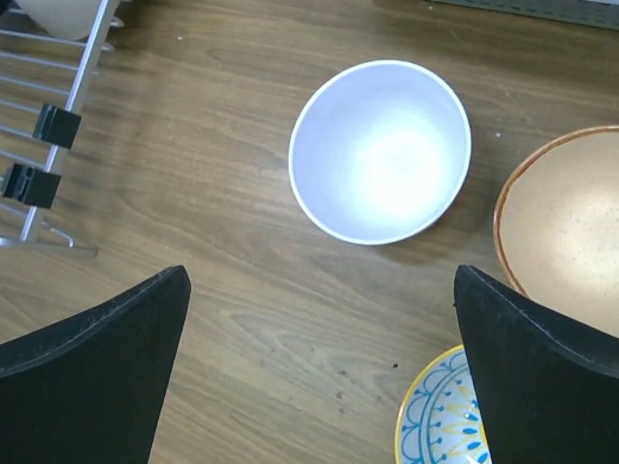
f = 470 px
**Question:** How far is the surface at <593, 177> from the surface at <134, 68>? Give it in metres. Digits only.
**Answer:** 0.416

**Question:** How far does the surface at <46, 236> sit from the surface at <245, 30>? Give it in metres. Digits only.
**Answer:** 0.289

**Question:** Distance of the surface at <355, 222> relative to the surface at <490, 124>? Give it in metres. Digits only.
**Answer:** 0.118

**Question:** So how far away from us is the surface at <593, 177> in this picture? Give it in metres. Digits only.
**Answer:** 0.263

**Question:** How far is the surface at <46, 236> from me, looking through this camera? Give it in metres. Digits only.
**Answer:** 0.488

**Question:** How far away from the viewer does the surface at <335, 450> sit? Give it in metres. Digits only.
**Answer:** 0.339

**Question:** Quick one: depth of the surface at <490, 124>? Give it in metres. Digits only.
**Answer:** 0.316

